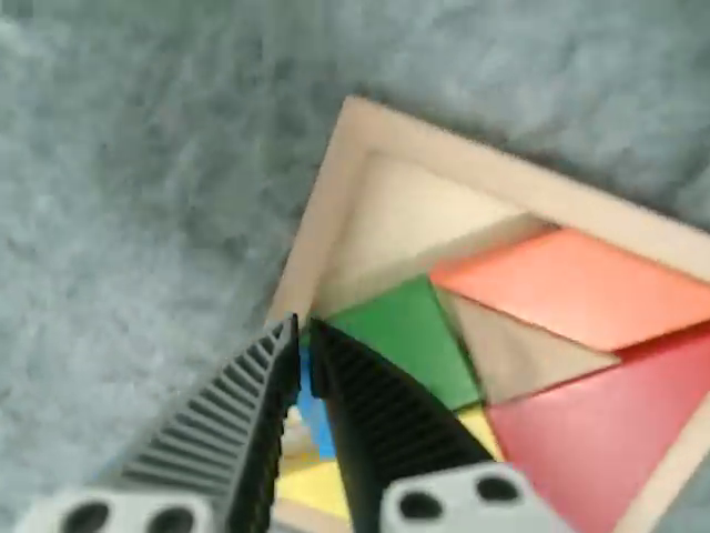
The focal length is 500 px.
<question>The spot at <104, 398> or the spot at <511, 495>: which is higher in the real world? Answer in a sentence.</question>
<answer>Of the spot at <104, 398> and the spot at <511, 495>, the spot at <511, 495> is higher.</answer>
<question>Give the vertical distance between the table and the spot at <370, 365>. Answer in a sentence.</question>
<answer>The spot at <370, 365> is 31 millimeters above the table.</answer>
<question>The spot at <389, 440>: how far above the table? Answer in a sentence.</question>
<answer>Measured up from the table, the spot at <389, 440> is at 52 millimeters.</answer>
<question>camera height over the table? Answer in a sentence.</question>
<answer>The camera is 127 millimeters above the table.</answer>
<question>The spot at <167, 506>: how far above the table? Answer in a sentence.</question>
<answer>The spot at <167, 506> is 72 millimeters above the table.</answer>
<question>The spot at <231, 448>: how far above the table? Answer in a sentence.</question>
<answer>Measured up from the table, the spot at <231, 448> is at 58 millimeters.</answer>
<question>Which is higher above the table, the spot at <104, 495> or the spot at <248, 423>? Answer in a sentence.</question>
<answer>Of the spot at <104, 495> and the spot at <248, 423>, the spot at <104, 495> is higher.</answer>
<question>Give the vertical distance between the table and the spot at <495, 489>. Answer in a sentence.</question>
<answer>Relative to the table, the height of the spot at <495, 489> is 64 millimeters.</answer>
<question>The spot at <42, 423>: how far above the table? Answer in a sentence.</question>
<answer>Measured up from the table, the spot at <42, 423> is at 0 millimeters.</answer>
